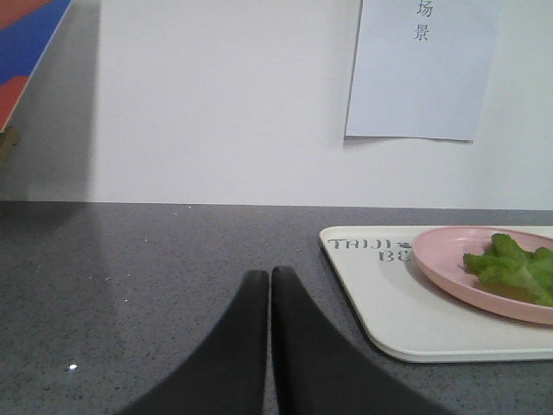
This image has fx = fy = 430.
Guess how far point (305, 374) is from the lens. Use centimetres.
About 6.8 cm
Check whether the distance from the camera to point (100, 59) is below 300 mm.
No
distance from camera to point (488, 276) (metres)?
About 0.406 m
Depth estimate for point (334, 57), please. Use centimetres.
About 64.3 cm
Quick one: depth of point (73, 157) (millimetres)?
About 674 mm
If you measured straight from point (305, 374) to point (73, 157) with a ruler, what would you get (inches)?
About 26.9 in
